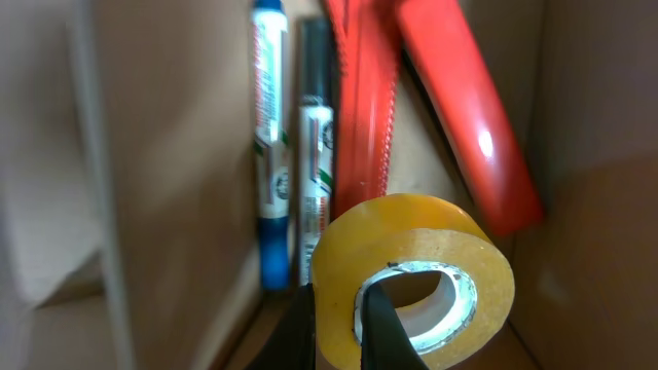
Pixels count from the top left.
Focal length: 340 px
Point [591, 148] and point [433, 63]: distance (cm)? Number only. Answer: 6.5
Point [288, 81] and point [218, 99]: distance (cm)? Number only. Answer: 3.9
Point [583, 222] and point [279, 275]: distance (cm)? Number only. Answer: 13.5
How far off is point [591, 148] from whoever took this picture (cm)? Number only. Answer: 12.1
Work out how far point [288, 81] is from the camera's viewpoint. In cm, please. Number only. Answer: 15.6
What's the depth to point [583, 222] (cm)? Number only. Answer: 12.6
